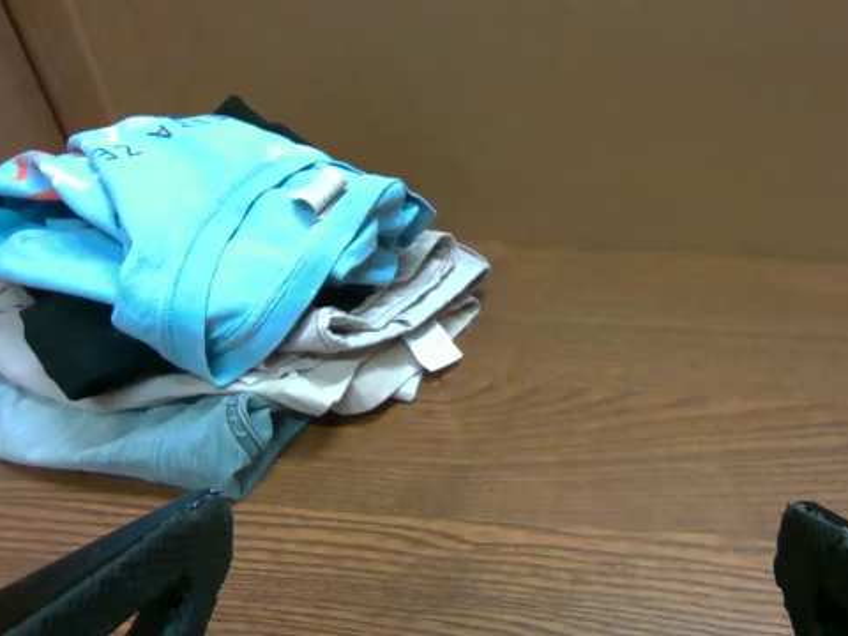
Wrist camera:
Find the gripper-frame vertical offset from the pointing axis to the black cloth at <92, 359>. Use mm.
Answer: 72 mm down.
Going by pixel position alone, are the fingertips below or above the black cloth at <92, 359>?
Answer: Below.
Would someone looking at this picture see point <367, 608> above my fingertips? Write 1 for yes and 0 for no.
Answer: 0.
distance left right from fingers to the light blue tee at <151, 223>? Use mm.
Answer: 184 mm left.
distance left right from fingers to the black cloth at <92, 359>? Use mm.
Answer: 210 mm left.
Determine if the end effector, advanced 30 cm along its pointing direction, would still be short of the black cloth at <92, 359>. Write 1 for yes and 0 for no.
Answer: 0
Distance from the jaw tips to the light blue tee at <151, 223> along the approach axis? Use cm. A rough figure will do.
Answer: 21 cm.
